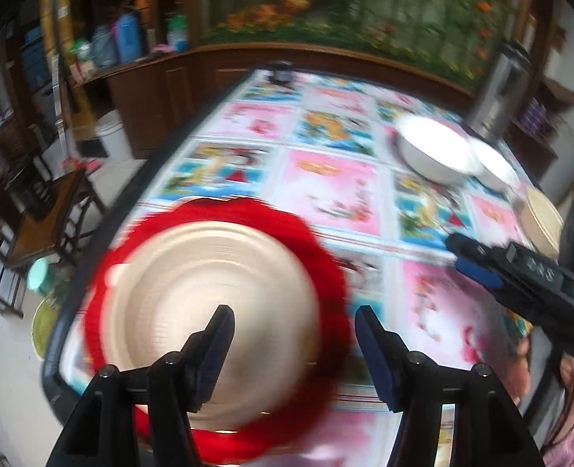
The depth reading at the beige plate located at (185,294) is 17.7 cm.
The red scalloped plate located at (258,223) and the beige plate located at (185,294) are 8.2 cm apart.
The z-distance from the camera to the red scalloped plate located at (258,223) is 19.5 cm.
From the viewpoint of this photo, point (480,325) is 17.9 cm away.
